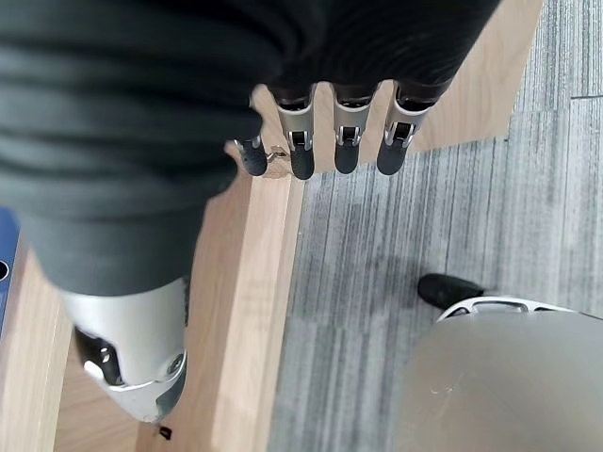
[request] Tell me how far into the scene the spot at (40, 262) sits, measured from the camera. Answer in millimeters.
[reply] 58 millimeters.
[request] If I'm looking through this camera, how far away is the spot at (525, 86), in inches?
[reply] 21.8 inches.
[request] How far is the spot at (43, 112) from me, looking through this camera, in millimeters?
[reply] 41 millimeters.
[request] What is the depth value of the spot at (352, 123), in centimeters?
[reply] 15.0 centimeters.
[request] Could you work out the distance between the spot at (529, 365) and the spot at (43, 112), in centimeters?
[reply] 22.3 centimeters.
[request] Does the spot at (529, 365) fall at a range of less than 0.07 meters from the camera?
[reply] No.
